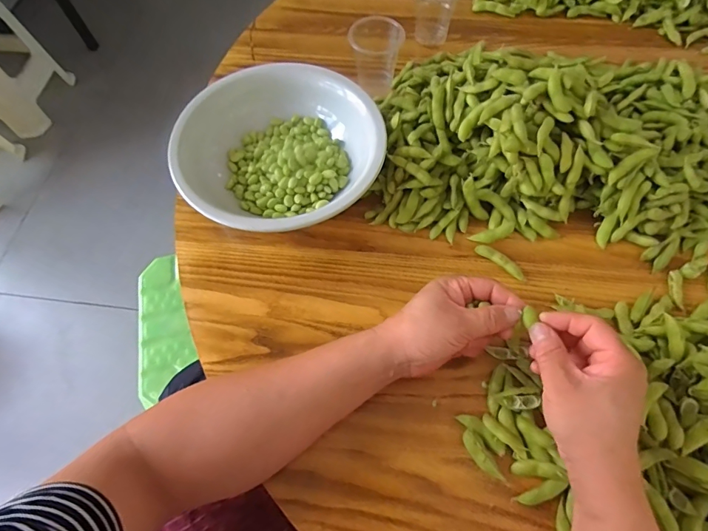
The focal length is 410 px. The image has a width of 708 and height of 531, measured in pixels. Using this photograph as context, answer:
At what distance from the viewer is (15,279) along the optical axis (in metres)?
1.308

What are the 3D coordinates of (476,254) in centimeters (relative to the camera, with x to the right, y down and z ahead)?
(13.1, -1.2, 43.9)

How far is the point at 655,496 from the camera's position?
0.319 metres

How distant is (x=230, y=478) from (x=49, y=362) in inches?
45.53

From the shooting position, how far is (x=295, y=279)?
439 mm

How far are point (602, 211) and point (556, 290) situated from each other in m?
0.101

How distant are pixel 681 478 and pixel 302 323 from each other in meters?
0.344

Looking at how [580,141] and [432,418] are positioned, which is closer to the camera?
[432,418]

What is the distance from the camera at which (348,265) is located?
442 mm

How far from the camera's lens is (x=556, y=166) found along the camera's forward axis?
41.8cm

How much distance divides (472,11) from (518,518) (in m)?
0.663

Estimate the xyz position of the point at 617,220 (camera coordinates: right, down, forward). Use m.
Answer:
(0.277, -0.048, 0.427)

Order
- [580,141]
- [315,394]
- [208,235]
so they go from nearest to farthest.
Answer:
[315,394] → [580,141] → [208,235]

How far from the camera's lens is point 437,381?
0.386m

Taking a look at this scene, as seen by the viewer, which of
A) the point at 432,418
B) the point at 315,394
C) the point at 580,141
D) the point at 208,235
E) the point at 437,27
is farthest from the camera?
the point at 437,27

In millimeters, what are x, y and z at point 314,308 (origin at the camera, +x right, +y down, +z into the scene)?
(-41, 44, 425)

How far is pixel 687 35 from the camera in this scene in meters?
0.585

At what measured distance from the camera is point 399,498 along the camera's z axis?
347mm

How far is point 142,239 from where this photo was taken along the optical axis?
5.055ft

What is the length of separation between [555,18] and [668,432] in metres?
0.587

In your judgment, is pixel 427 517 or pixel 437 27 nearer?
pixel 427 517

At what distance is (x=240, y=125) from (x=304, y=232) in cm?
15.3

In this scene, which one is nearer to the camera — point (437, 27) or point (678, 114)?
point (678, 114)
